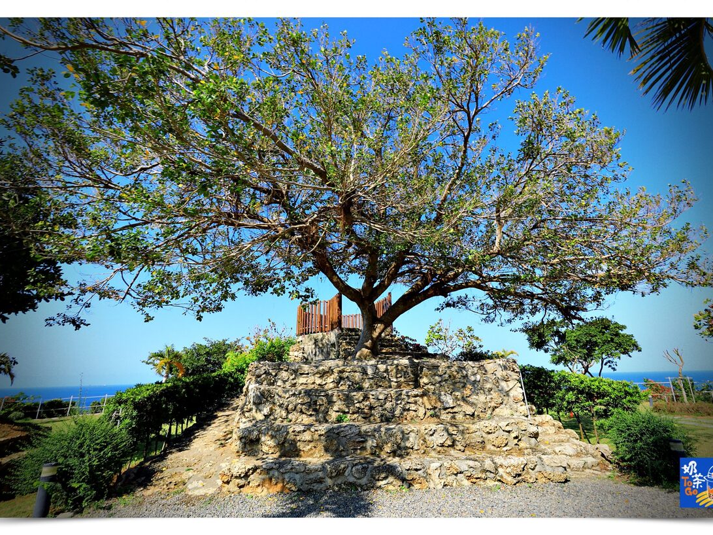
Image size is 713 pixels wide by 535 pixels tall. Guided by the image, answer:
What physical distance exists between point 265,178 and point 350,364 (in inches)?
148

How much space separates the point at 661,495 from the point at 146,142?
7.43 m

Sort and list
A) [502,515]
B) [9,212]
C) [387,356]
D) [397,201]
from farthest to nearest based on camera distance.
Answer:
[387,356], [397,201], [9,212], [502,515]

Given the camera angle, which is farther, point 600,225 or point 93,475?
point 600,225

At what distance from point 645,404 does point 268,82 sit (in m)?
8.23

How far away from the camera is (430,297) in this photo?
890 cm

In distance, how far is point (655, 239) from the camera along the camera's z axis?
6.27 m

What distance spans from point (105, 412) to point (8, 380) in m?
1.19

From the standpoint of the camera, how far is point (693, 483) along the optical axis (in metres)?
4.02

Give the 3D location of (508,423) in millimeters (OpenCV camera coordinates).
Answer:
(2372, 2433, 5743)

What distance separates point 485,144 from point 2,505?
9146 mm

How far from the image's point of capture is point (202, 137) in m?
4.71

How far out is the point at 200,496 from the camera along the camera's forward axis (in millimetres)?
4580

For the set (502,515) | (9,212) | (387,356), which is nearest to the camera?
(502,515)

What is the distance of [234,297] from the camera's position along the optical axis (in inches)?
278

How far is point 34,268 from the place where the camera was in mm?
5117

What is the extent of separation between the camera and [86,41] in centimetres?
427

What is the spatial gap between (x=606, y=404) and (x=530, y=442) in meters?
2.35

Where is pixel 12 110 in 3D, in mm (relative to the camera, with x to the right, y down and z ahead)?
(-4064, -1857, 4498)

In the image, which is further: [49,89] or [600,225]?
[600,225]

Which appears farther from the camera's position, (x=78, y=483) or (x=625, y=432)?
(x=625, y=432)

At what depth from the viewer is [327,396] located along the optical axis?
20.3 feet

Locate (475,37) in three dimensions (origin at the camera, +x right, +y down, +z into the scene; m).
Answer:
(2.09, -4.02, 6.46)
